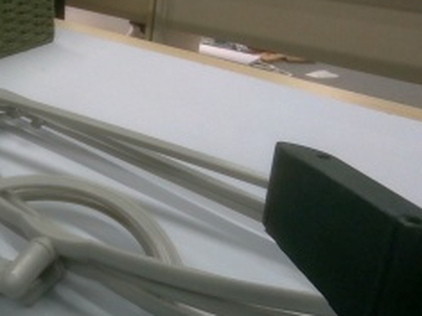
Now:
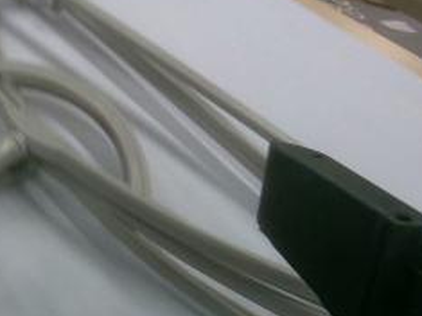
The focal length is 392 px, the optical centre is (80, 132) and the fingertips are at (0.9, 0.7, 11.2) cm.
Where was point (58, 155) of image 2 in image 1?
[85, 248]
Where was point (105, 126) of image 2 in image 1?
[118, 217]
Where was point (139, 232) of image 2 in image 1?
[177, 302]
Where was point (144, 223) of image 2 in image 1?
[179, 289]
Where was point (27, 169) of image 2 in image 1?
[56, 274]
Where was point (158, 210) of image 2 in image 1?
[190, 272]
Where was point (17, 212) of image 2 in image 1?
out of view
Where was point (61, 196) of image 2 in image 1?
[94, 292]
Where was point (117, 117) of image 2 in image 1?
[125, 201]
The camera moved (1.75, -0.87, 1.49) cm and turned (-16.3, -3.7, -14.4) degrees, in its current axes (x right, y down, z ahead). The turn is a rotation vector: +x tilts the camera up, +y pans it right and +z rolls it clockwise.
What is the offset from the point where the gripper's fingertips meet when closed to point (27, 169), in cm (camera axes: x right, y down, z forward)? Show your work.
Match in image 1: (56, 274)
Lens distortion: small
With the camera's turn undone = (56, 274) rotated by (16.3, 3.7, 14.4) degrees = (63, 151)
Shift in x = 63 - 27 = 36 px
Pixels from centre = 63 - 80 = -17 px
Depth = (focal length · move right - pixels from centre · move ahead) / shift = (392 · 1.75 - (-17) · 1.49) / 36 = (686 - (-25.33)) / 36 = 711.33 / 36 = 19.8 cm
Right of the camera = (x - centre x) · depth / focal length = (27 - 80) · 19.8 / 392 = -2.7 cm
Down from the camera = (y - centre y) · depth / focal length = (169 - 132) · 19.8 / 392 = 1.9 cm
From the fingertips = (right, down, depth) - fingertips = (-2.7, 1.9, 19.8) - (0.9, 0.7, 11.2) = (-3.6, 1.2, 8.6) cm
Would the fingertips close on that exact spot? no
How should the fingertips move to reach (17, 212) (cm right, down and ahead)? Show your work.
Match in image 1: out of view, so can't triangulate
Depth ≈ 19.3 cm
Right of the camera = (x - centre x) · depth / focal length = (17 - 80) · 19.3 / 392 = -3.1 cm
Down from the camera = (y - centre y) · depth / focal length = (212 - 132) · 19.3 / 392 = 3.9 cm
From the fingertips = (right, down, depth) - fingertips = (-3.1, 3.9, 19.3) - (0.9, 0.7, 11.2) = (-4.0, 3.2, 8.1) cm
Would the fingertips close on that exact spot? no
